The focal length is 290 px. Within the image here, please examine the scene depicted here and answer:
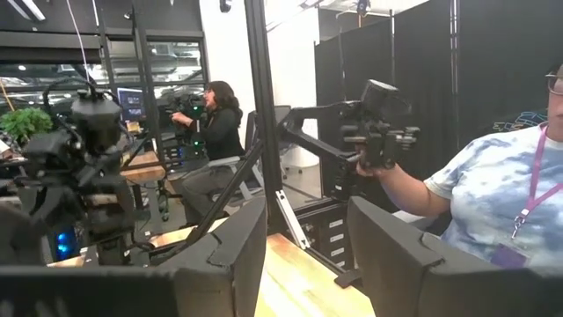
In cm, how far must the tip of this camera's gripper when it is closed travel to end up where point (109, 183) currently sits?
39.4

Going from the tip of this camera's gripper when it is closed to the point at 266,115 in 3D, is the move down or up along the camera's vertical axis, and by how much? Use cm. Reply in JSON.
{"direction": "up", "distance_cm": 12.2}

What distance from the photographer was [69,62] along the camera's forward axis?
3703 mm

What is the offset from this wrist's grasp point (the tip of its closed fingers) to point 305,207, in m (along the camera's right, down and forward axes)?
(0.051, 0.108, 0.679)

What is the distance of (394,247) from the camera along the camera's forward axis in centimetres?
7.1

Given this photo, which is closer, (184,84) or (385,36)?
(385,36)

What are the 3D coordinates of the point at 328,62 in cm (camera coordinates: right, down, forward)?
(42.7, -92.8, 269.3)

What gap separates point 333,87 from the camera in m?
2.706

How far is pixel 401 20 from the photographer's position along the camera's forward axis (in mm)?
1990

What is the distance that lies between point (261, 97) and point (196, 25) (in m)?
4.194

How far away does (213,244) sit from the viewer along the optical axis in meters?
0.067

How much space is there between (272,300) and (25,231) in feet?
1.136

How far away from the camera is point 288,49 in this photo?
3.766 metres

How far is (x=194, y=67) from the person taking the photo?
4.257 meters

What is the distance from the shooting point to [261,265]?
9.2 cm

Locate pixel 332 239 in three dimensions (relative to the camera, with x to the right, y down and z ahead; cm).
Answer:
(13.2, 21.4, 77.5)

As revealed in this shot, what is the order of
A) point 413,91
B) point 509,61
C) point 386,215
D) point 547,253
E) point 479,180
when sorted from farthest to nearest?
point 413,91, point 509,61, point 479,180, point 547,253, point 386,215

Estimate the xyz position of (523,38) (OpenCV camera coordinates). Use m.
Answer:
(1.242, -0.634, 1.456)

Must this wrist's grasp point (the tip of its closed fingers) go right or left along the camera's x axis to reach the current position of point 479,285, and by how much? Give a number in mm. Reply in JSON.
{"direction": "right", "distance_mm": 22}

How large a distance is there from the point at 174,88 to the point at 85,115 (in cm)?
417.3

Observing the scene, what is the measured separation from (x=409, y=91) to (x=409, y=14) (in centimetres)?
51.3

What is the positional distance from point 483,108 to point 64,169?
6.568 ft

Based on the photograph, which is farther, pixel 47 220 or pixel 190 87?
pixel 190 87

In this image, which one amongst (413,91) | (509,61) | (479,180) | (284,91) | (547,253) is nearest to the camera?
(547,253)

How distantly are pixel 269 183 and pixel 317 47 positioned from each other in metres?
2.437

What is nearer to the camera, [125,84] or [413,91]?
[413,91]

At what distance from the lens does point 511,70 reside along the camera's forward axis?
5.008 ft
